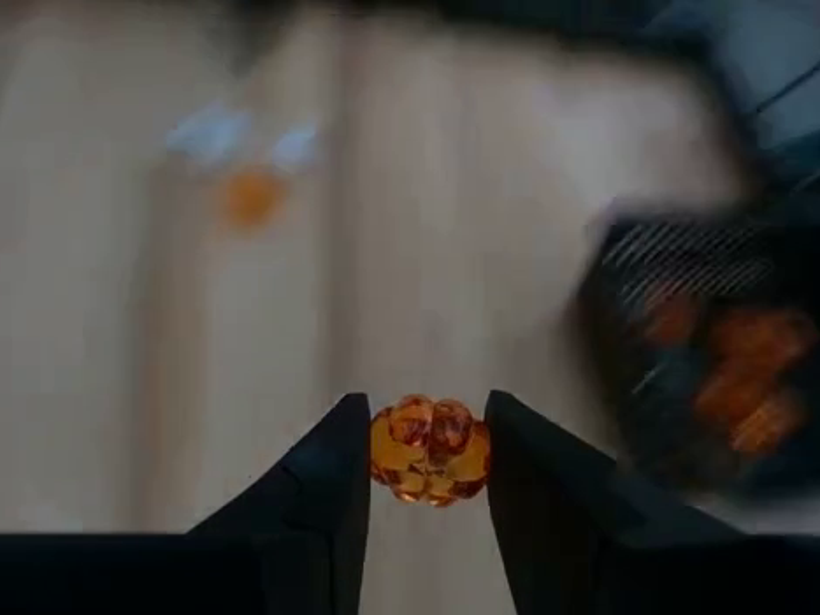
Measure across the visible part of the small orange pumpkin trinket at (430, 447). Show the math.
Real size ≈ 2.2 cm
Edge pixels: (430, 399), (430, 505)
Size in pixels = 505 − 399 = 106 px
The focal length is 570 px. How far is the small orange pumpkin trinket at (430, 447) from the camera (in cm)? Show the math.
Depth = focal length × real size / size in pixels = 570 × 2.2 / 106 = 11.8 cm
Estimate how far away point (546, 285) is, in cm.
25.4
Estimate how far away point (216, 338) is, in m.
0.206
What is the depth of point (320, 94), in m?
0.283
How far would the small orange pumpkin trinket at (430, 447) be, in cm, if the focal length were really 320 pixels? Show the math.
Depth = focal length × real size / size in pixels = 320 × 2.2 / 106 = 6.6 cm
